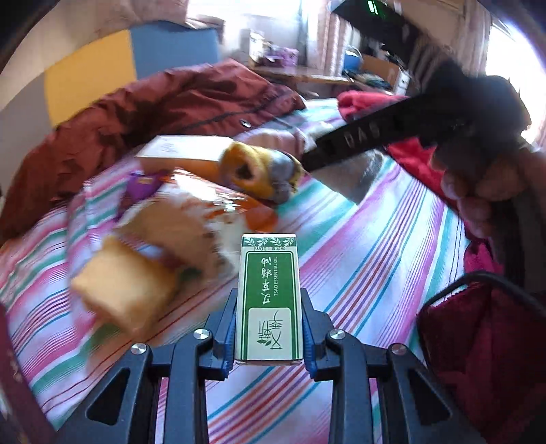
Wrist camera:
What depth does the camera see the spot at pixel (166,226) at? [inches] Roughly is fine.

5

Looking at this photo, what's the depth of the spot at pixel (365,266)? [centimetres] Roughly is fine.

18

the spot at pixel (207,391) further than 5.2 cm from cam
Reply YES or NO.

YES

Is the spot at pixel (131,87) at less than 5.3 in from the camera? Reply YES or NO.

NO

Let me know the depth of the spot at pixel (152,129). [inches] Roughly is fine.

11

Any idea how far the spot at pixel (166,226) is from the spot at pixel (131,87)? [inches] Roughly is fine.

11

